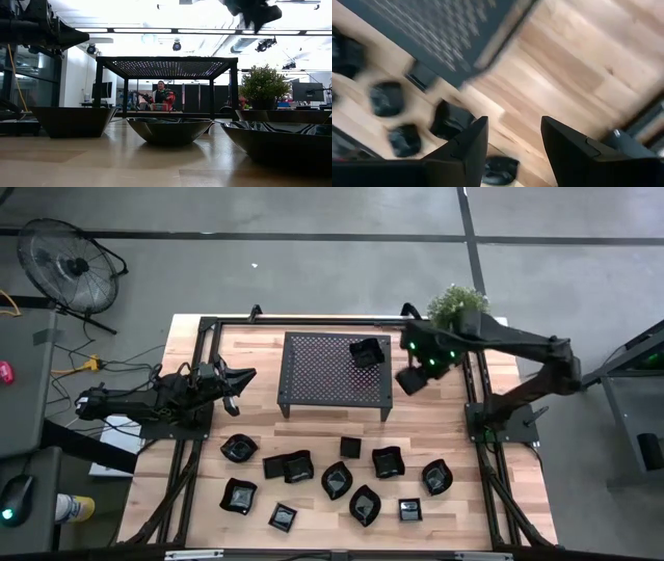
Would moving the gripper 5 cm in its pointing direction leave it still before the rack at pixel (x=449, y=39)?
yep
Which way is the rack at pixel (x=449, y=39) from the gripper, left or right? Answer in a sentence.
Measured against the claw, the rack at pixel (x=449, y=39) lies left.
